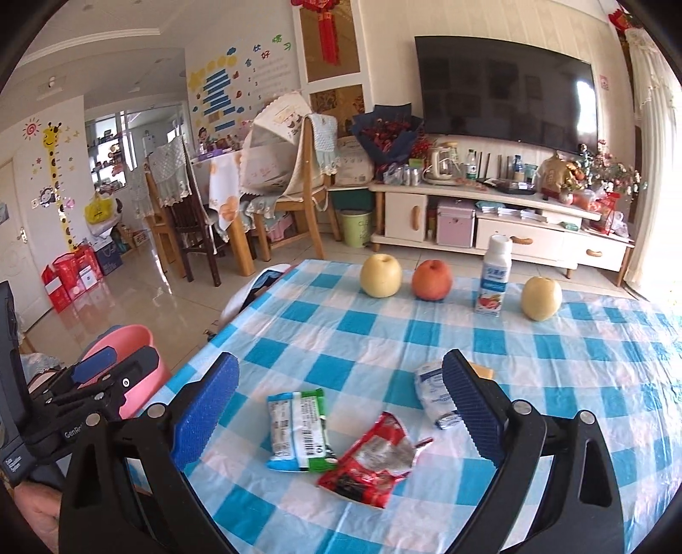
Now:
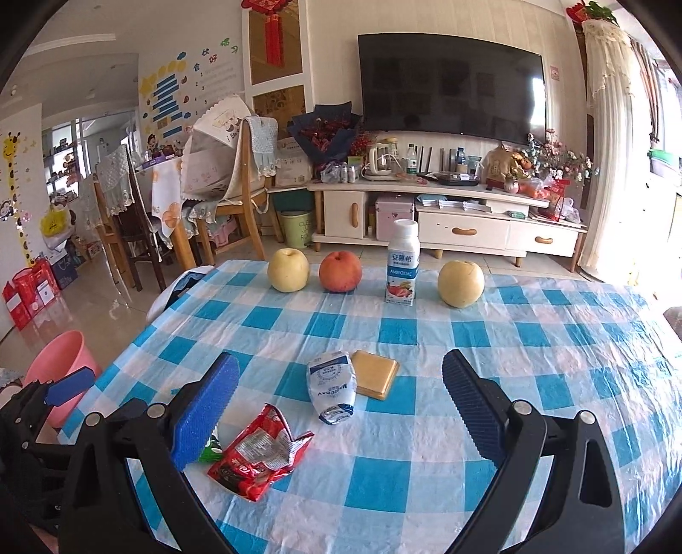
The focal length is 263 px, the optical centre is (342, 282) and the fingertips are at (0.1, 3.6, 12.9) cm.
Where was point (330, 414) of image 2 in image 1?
[446, 420]
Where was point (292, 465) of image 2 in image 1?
[411, 470]
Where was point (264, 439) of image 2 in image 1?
[385, 446]
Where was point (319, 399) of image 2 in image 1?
[433, 406]
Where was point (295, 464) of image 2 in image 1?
[413, 469]
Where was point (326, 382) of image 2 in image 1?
[437, 390]
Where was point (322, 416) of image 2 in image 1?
[437, 422]
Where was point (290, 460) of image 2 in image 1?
[412, 465]
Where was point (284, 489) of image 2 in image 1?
[399, 493]
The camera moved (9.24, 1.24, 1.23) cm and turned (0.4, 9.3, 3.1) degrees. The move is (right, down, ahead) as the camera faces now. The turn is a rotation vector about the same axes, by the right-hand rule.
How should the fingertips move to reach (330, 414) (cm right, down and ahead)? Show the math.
In image 1: (446, 420)
Lens distortion: too large to triangulate
Estimated depth ≈ 24.4 cm
Right of the camera ≈ -1.2 cm
Down from the camera ≈ 13.4 cm
From the fingertips = (right, down, depth) - fingertips = (-1.2, 13.4, 24.4) - (0.1, 3.6, 12.9) = (-1.3, 9.8, 11.5) cm
Would the fingertips close on that exact spot? no
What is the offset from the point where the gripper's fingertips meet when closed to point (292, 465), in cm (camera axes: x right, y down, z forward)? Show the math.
In image 1: (411, 470)
Lens distortion: too large to triangulate
Estimated depth ≈ 20.4 cm
Right of the camera ≈ -4.9 cm
Down from the camera ≈ 17.7 cm
From the fingertips = (right, down, depth) - fingertips = (-4.9, 17.7, 20.4) - (0.1, 3.6, 12.9) = (-5.0, 14.1, 7.5) cm
Would the fingertips close on that exact spot? no
